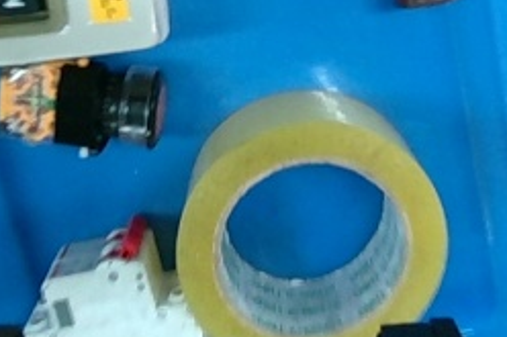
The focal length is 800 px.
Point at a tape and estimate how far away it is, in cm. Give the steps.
Pixel: (283, 323)
Edge pixels: (197, 317), (407, 151)
Span in the image = sqrt((407 - 197)^2 + (317 - 151)^2) = 268 px
Real span: about 11.0 cm
Depth = focal length * real span / span in the image = 800 * 11.0 / 268 = 32.8 cm
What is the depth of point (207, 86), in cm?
35.5
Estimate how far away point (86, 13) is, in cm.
29.3
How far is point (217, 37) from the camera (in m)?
0.349
